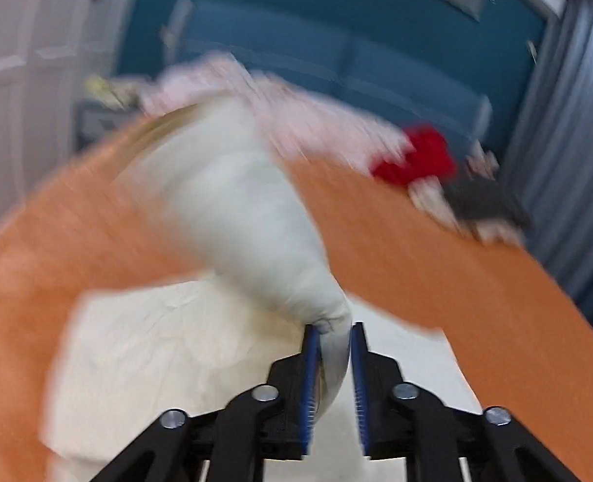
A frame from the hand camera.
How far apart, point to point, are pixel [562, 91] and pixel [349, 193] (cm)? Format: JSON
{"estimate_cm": 174.2}
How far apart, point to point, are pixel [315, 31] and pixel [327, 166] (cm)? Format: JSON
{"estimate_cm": 83.9}
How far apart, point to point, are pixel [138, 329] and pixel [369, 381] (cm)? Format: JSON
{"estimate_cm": 32.8}
